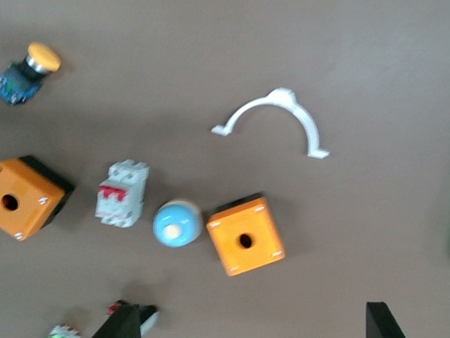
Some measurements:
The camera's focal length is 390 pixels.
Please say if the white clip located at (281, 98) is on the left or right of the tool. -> Right.
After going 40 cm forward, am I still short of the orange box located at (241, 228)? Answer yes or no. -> No.
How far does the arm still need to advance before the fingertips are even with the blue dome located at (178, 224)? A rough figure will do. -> About 34 cm.
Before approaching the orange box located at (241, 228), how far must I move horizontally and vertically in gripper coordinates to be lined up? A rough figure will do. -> Left by 3 cm, down by 5 cm.
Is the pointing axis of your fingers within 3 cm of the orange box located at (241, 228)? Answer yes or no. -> No.
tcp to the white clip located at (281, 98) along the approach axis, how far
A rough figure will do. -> About 35 cm.
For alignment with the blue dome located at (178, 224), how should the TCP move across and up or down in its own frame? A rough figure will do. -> Left by 12 cm, down by 5 cm.
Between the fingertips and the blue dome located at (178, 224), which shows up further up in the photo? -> The blue dome located at (178, 224).
